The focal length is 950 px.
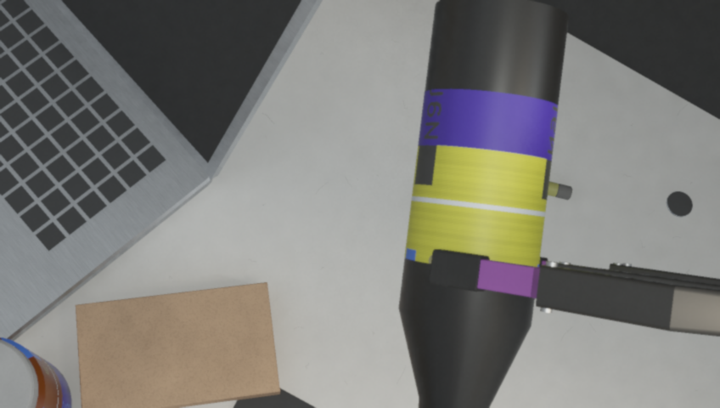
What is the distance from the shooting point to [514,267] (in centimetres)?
37.6

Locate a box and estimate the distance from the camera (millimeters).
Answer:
(177, 348), 686 millimeters

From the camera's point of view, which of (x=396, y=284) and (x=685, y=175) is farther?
(x=685, y=175)

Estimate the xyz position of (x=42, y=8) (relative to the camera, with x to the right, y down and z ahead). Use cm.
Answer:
(-25.6, -15.7, 76.6)

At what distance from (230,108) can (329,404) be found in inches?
9.08

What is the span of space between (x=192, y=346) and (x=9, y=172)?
19.6 cm

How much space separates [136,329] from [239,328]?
0.074 m

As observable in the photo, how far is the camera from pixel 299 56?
0.789 meters

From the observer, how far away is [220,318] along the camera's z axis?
69.5 cm

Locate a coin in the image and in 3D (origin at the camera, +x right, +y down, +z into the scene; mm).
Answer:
(679, 204), at (263, 0, 781)

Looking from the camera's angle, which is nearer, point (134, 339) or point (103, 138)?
point (134, 339)

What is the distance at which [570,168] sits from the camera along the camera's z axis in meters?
0.783

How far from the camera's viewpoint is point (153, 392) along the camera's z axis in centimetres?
67.6

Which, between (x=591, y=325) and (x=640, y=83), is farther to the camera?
(x=640, y=83)

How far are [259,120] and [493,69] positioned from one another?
395 mm

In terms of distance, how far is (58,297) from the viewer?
70.0 centimetres

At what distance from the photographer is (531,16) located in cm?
40.0

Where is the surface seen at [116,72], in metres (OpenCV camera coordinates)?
(-0.193, -0.104, 0.756)

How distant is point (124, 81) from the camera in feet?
2.475
